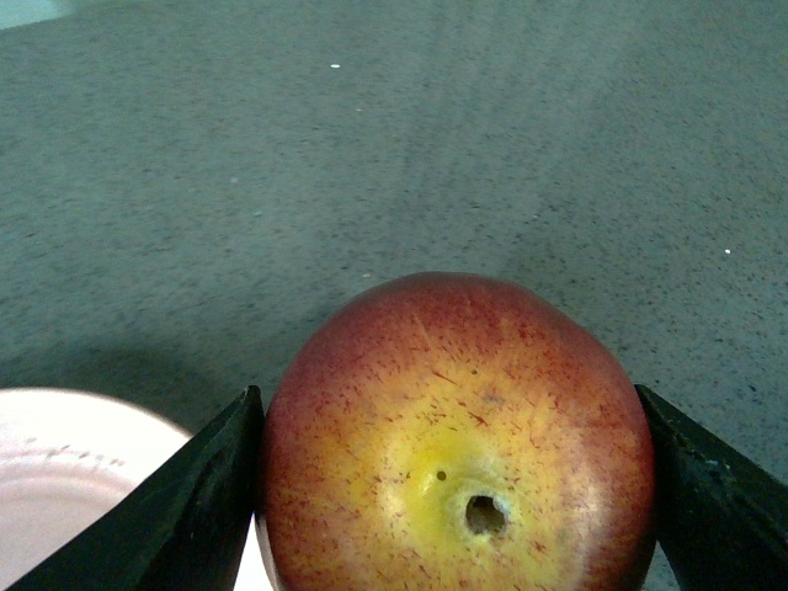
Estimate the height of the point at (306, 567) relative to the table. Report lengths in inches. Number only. 5
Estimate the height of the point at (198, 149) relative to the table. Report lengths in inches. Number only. 0
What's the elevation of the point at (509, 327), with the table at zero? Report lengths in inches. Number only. 6
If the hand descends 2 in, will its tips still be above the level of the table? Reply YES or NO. YES
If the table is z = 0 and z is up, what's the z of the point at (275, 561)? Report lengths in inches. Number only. 5
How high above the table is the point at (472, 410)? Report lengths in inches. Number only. 6
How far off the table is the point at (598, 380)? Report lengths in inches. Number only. 6
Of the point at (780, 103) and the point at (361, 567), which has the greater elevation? point at (361, 567)
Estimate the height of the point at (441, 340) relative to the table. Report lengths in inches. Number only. 6
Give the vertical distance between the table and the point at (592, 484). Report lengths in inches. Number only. 6
